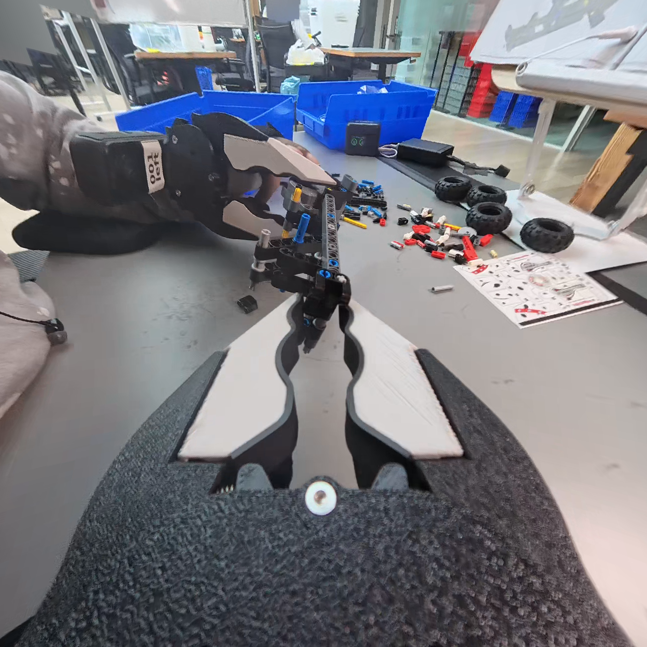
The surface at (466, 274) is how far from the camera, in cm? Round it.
32 centimetres.
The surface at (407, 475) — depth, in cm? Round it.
6 centimetres.
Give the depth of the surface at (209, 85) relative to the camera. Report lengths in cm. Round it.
248 centimetres.
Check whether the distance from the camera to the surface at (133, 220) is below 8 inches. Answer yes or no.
No.
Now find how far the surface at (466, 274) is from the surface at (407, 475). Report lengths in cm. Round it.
31 centimetres.
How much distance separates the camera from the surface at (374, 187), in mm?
485 millimetres.
